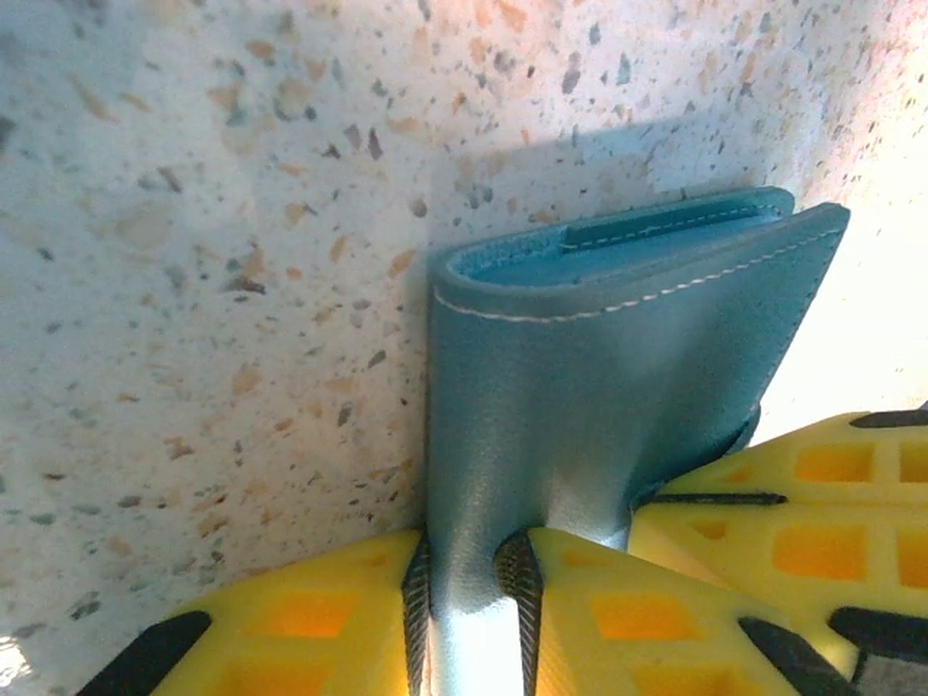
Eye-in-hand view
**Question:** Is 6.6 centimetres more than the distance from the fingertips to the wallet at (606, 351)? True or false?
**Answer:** true

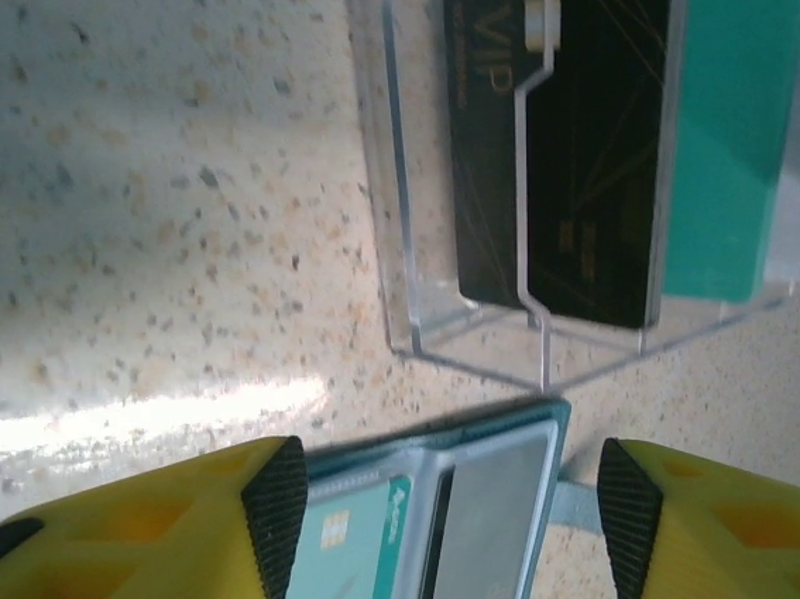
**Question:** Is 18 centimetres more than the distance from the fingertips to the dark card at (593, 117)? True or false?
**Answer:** true

